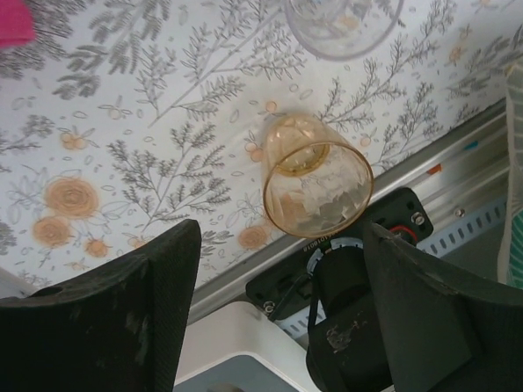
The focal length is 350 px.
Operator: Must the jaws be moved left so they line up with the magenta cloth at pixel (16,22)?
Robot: Yep.
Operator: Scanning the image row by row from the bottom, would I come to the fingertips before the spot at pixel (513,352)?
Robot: Nope.
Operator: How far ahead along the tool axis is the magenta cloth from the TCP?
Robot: 4.5 inches.
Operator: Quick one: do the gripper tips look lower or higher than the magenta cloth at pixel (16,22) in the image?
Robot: Lower.
